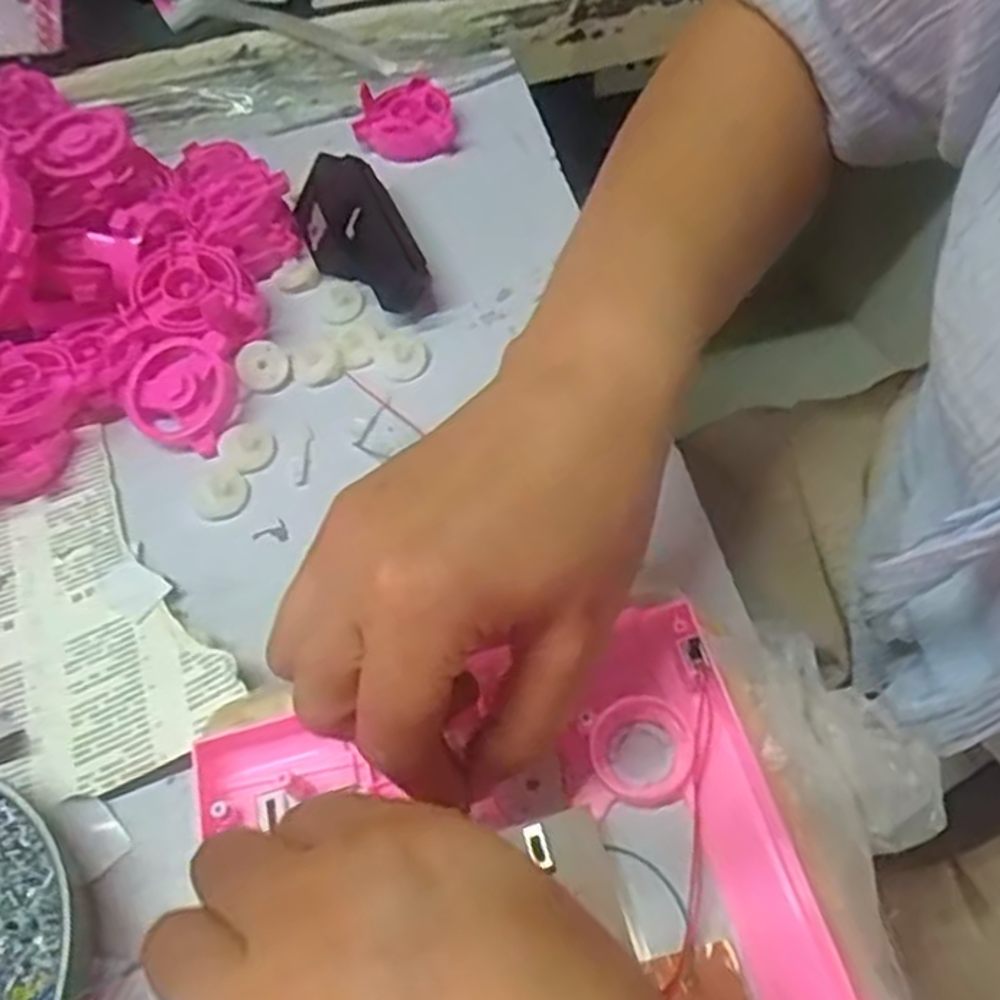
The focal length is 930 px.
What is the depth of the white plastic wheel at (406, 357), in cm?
42.3
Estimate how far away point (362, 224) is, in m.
0.437
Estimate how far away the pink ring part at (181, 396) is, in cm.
41.1
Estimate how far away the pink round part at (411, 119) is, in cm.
51.1
